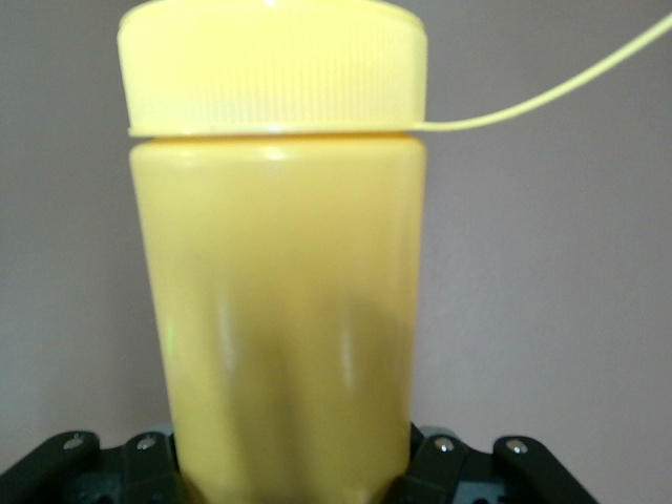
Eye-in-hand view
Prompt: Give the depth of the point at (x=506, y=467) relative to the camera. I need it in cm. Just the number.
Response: 9.7

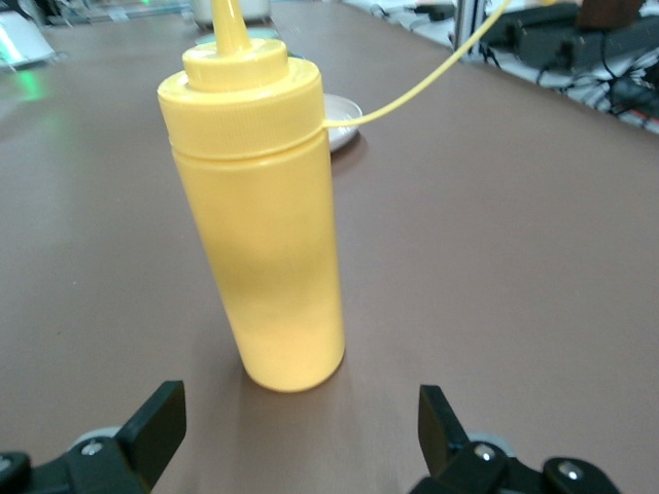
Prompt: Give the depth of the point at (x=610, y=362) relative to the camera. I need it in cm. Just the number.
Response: 22.3

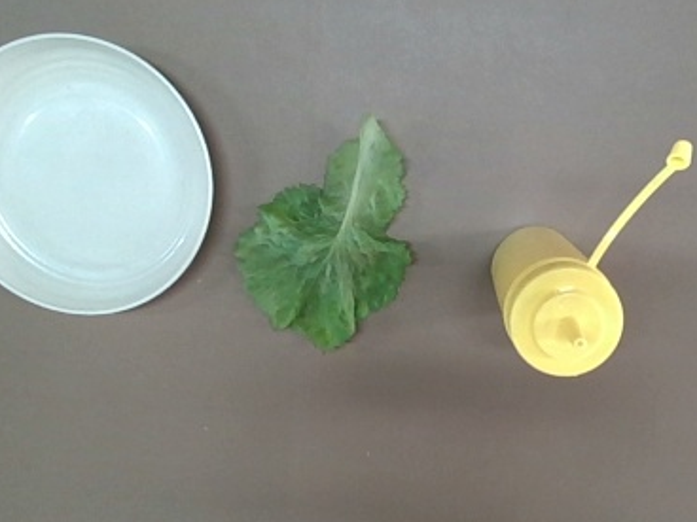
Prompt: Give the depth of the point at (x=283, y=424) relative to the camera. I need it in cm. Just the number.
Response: 59.1

